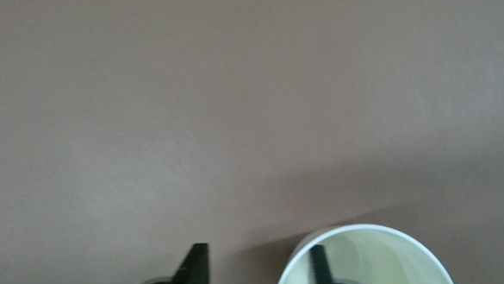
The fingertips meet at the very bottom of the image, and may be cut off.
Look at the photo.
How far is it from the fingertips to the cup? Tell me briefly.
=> 7.5 centimetres, roughly.
